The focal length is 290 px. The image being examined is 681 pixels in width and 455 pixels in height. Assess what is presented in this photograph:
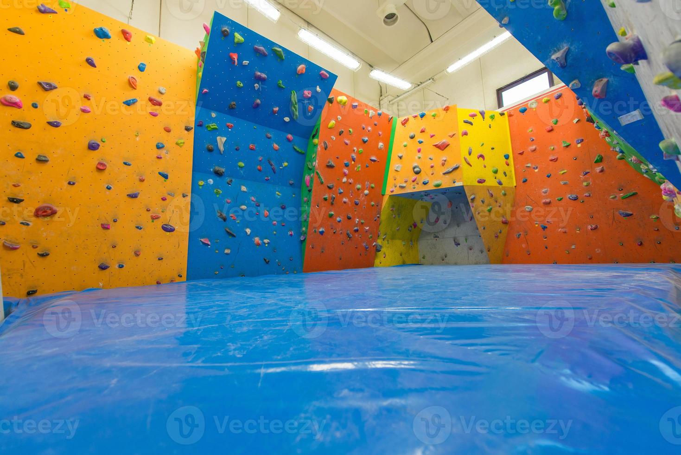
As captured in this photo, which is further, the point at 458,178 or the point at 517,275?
the point at 458,178

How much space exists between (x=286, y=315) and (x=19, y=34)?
140 inches

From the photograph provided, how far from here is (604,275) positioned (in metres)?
2.44

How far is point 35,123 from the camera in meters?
2.63

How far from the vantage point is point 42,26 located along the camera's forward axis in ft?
8.84

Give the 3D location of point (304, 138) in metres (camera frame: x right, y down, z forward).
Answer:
(-0.56, -1.38, 4.57)

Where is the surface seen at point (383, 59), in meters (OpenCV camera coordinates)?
(1.22, -4.79, 8.41)

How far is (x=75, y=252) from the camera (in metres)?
2.75

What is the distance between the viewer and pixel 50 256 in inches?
104

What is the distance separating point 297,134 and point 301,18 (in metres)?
4.43

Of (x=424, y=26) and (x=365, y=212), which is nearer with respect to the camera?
(x=365, y=212)

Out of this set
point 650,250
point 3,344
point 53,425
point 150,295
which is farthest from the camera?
point 650,250

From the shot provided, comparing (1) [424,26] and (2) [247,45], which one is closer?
(2) [247,45]

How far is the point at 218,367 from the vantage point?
70cm

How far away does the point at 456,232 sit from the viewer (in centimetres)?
649

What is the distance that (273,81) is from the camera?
12.5ft

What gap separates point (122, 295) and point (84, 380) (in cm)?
193

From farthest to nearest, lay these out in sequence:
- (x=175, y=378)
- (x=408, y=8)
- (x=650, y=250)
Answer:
(x=408, y=8)
(x=650, y=250)
(x=175, y=378)

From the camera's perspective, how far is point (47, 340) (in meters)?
1.00

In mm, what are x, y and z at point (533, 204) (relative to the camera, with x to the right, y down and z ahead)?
(3424, -399, 5223)

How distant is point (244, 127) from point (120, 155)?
4.86ft

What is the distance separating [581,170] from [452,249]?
2689 mm

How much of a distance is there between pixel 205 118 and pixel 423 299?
3.47 m
